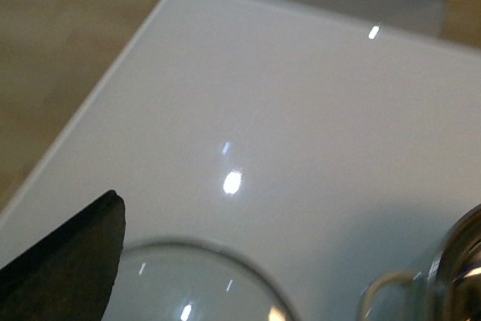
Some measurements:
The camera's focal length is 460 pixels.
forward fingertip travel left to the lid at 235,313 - 17 cm
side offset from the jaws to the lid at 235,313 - 4 cm to the left
